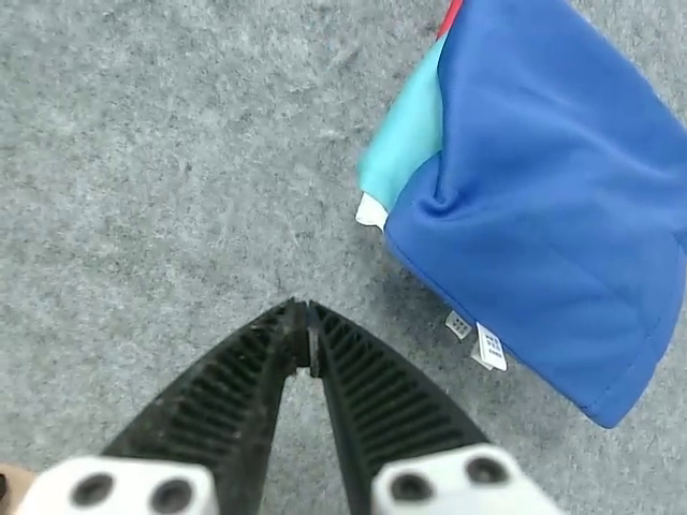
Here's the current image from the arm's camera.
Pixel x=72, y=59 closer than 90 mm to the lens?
No.
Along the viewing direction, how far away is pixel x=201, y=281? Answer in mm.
228 mm.
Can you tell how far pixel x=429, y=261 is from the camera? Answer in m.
0.201 m.
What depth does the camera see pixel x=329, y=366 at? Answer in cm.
11.0 cm.
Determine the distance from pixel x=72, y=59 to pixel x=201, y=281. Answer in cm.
11.0 cm.
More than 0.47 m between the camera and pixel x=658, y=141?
No.
